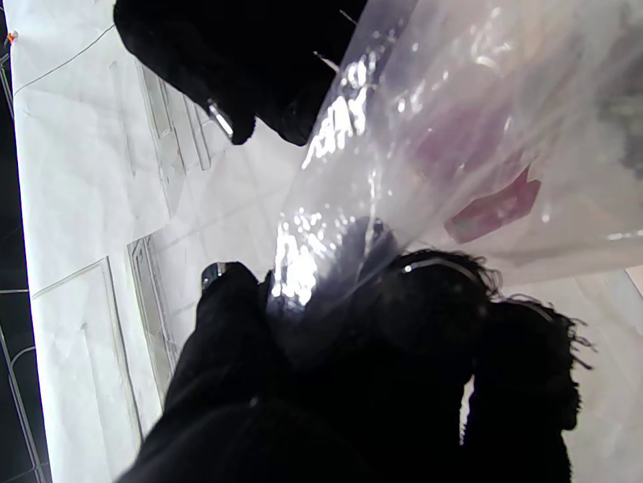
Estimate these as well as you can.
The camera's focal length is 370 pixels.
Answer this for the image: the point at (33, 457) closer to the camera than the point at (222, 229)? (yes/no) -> No
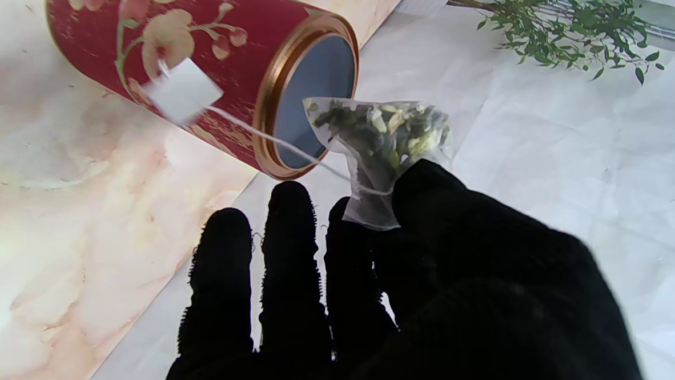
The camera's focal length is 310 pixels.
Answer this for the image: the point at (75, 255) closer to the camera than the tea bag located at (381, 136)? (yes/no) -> No
